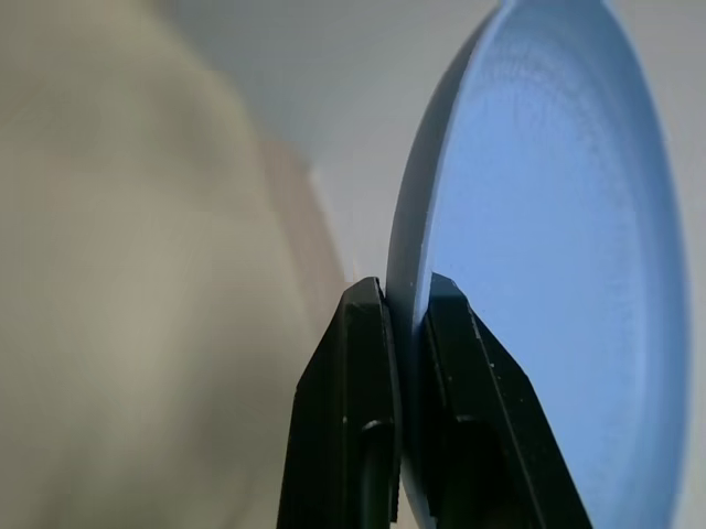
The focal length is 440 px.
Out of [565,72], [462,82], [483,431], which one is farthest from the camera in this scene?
[565,72]

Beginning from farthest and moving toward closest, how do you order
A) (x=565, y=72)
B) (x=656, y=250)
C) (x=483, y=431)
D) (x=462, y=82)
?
(x=656, y=250) > (x=565, y=72) > (x=462, y=82) > (x=483, y=431)

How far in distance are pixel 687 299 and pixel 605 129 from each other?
104mm

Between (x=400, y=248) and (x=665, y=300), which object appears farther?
(x=665, y=300)

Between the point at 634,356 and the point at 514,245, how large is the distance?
109 mm

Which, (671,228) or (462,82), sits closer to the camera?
(462,82)

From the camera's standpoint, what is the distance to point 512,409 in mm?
62

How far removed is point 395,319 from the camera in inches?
3.11

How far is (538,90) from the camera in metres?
0.151

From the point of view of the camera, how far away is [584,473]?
16.4 centimetres

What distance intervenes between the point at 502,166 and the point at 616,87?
0.084m

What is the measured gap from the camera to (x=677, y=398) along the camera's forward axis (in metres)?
0.204

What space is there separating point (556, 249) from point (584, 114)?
58 millimetres

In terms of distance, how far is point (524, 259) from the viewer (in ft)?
0.490

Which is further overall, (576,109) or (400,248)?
(576,109)

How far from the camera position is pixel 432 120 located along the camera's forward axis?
8.9 centimetres

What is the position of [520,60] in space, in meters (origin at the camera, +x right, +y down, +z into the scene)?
(0.056, -0.066, 0.140)

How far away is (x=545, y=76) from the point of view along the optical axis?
15.3 cm

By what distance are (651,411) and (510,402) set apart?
0.597 ft

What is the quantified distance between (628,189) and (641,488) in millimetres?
132

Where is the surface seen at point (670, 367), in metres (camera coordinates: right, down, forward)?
(0.156, 0.050, 0.208)

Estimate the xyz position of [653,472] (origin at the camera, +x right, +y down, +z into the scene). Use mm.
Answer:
(129, 88, 181)

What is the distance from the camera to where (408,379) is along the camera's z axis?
73 mm
